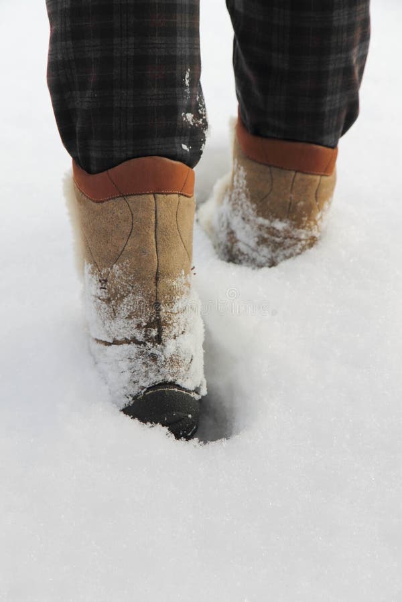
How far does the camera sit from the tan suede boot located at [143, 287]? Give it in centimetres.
Roughly 96.8 centimetres.

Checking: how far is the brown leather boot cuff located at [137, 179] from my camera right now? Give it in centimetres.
Roughly 93.7 centimetres.

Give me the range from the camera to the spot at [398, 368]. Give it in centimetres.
Roughly 101.4 centimetres.

